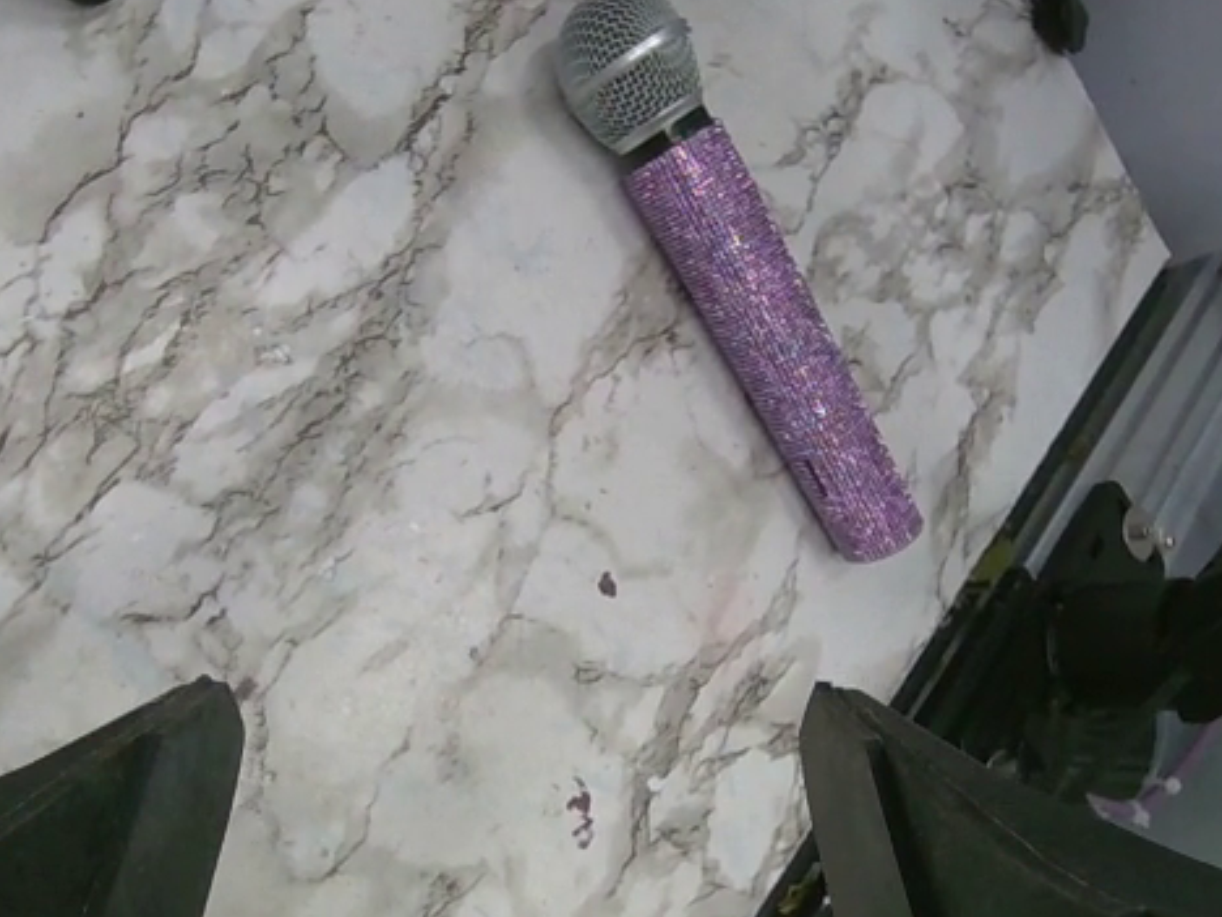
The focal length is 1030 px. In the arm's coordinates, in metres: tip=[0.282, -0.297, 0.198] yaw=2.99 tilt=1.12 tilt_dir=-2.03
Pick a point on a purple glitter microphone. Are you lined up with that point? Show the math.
Purple glitter microphone: pixel (622, 58)
Going straight down, the gripper lands at: (220, 727)
Error right in the picture: about 0.112 m
Error up in the picture: about 0.228 m
Picture right, in the arm's axes = (cos(yaw), sin(yaw)) = (cos(2.99), sin(2.99)) = (-0.989, 0.151)
Picture up, in the arm's axes = (-sin(yaw), cos(yaw)) = (-0.151, -0.989)
Move = error right * picture right + error up * picture up = 0.112 * (-0.989, 0.151) + 0.228 * (-0.151, -0.989) = (-0.145, -0.209) m
Target = tip + move = (0.282, -0.297) + (-0.145, -0.209) = (0.137, -0.506) m
Distance to move = sqrt((-0.145)^2 + (-0.209)^2) = 0.254 m
Lined up (within 0.02 m)? 0.254 >= 0.02, so no
